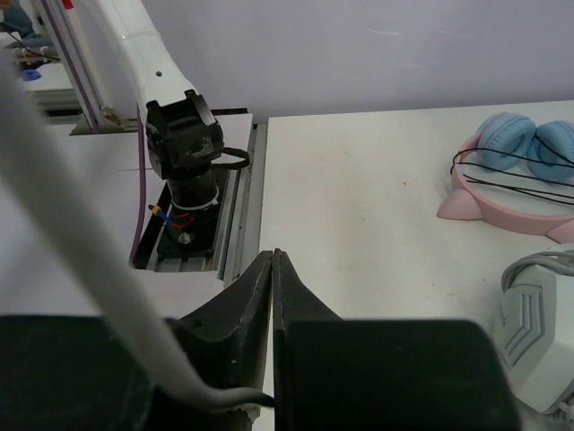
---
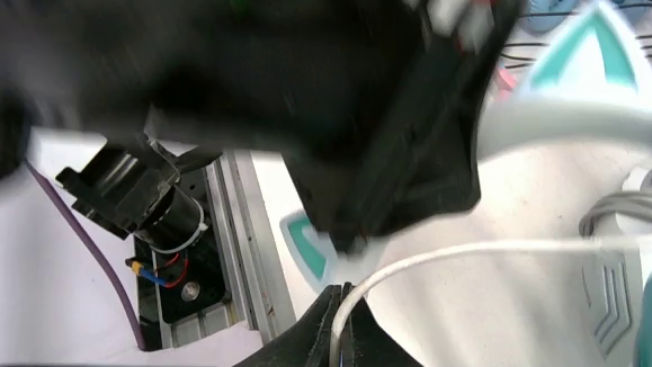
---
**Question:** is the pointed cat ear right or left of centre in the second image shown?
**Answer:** right

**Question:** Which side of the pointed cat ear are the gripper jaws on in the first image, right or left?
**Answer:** left

